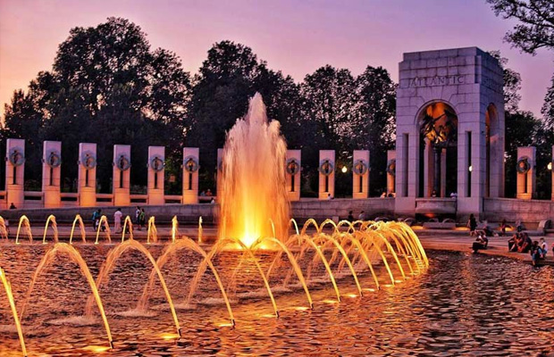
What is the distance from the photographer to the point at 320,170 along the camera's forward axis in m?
47.8

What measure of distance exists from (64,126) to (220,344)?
5779 cm

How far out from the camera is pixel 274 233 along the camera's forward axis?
29.6 metres

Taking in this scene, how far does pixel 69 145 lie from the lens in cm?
6450

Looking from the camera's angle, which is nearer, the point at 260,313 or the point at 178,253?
the point at 260,313

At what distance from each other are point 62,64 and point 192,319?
222 ft

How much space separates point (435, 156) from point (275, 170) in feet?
90.5

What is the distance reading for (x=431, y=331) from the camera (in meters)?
11.4

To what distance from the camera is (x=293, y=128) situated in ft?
225

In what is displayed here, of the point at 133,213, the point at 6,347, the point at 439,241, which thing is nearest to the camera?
the point at 6,347

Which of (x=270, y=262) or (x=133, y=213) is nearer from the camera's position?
(x=270, y=262)

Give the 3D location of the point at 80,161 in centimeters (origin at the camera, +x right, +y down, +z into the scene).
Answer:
(-1194, -101, 4709)

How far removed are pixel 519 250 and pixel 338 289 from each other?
1136 cm

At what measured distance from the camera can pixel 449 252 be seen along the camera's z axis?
1066 inches

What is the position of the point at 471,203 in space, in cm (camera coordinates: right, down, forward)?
(1066, 140, 4244)

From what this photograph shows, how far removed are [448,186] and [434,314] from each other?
1934 inches

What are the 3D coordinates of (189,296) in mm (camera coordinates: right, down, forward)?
(-1654, 2248, 14695)

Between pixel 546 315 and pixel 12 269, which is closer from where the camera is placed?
pixel 546 315

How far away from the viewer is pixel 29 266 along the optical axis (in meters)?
20.0

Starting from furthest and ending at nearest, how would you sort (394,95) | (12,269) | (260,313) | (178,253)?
(394,95), (178,253), (12,269), (260,313)

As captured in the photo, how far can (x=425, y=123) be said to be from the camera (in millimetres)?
45719

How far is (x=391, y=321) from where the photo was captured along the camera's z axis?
483 inches

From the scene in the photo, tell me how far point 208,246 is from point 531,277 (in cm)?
1209
